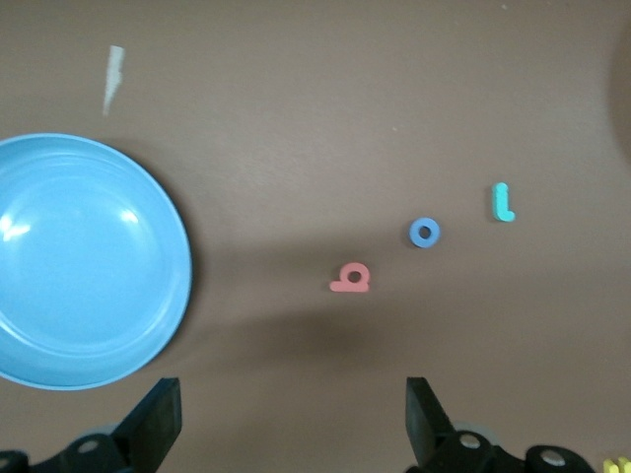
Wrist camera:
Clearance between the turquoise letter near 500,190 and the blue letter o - 5 cm
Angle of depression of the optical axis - 85 degrees
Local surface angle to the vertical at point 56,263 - 89 degrees
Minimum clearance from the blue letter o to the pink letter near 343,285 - 4 cm
